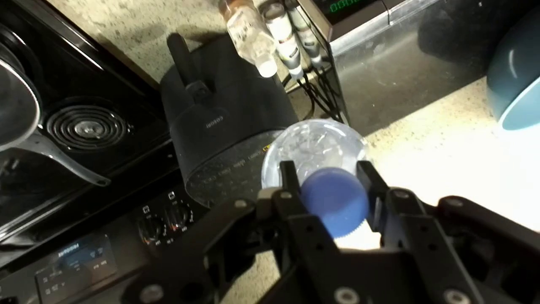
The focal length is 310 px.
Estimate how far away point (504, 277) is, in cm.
10.0
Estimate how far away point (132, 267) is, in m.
0.706
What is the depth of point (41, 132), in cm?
57.4
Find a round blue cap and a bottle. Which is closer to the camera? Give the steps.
Round blue cap: at (334, 195), depth ≈ 13.8 cm
Bottle: at (254, 42), depth ≈ 51.9 cm
Comparison: 13.8 < 51.9
Closer: round blue cap
